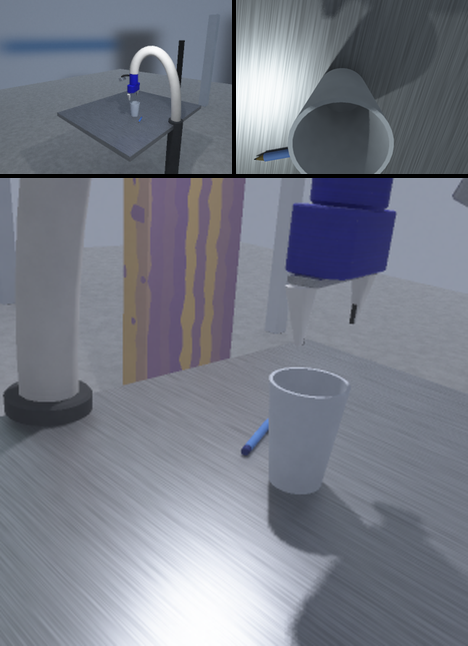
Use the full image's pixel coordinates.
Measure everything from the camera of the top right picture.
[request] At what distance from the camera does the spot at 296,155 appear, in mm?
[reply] around 176 mm
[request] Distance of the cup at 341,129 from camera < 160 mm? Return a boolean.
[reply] false
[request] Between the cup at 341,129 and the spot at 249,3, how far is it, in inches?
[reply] around 5.4 in
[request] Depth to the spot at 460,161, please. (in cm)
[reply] around 29.4 cm
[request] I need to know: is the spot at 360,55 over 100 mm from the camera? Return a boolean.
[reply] true
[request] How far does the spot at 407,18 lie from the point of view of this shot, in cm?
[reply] around 23.7 cm
